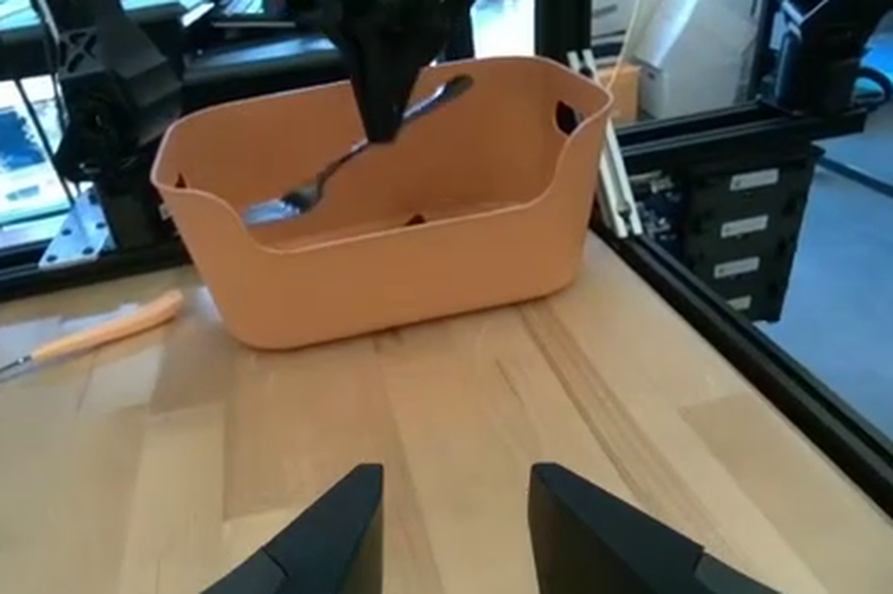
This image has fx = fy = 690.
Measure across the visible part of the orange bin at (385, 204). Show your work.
Real size ≈ 24.4 cm
Edge pixels: (184, 241), (597, 158)
Apparent size = sqrt((597 - 184)^2 + (241 - 158)^2) = 421 px
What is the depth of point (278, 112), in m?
0.493
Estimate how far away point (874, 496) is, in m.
0.299
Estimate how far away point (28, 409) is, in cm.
43.2
